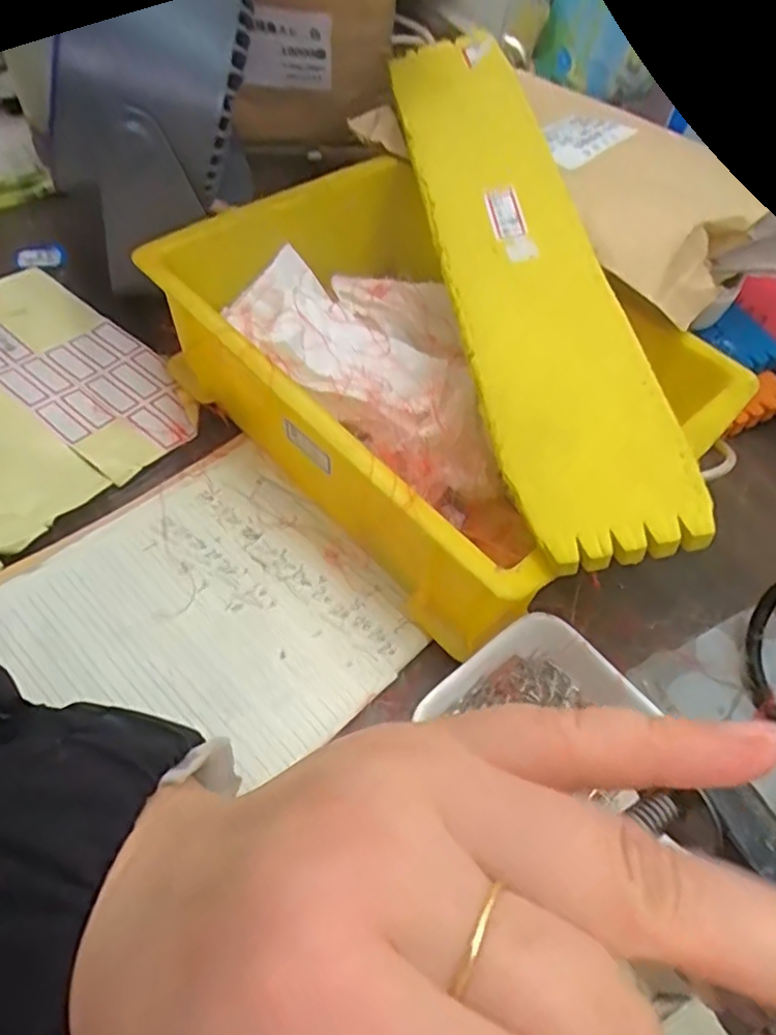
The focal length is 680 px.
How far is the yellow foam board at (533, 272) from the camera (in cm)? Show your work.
Edges: (406, 55), (640, 559)
Real size ≈ 25.6 cm
Apparent size = √((640 − 406)² + (559 − 55)²) = 556 px
Depth = focal length × real size / apparent size = 680 × 25.6 / 556 = 31.3 cm
